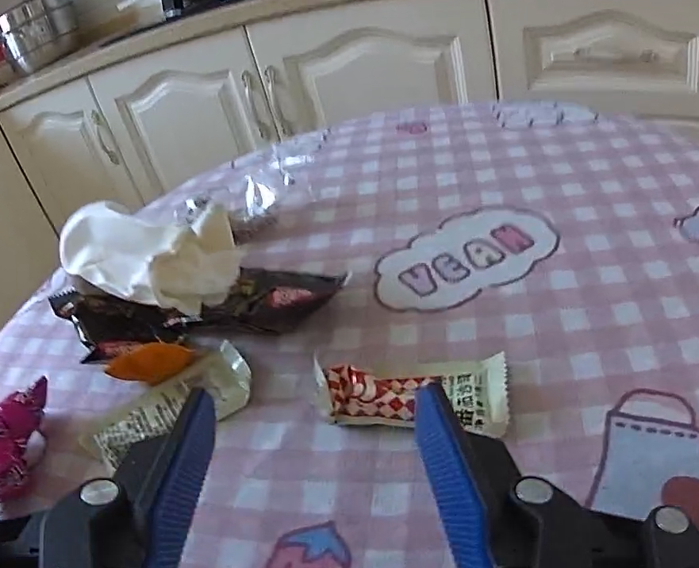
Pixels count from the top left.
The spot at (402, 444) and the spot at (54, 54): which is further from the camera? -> The spot at (54, 54)
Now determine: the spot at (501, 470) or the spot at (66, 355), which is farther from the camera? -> The spot at (66, 355)
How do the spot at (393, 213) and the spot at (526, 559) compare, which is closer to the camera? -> The spot at (526, 559)
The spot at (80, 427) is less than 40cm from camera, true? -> Yes
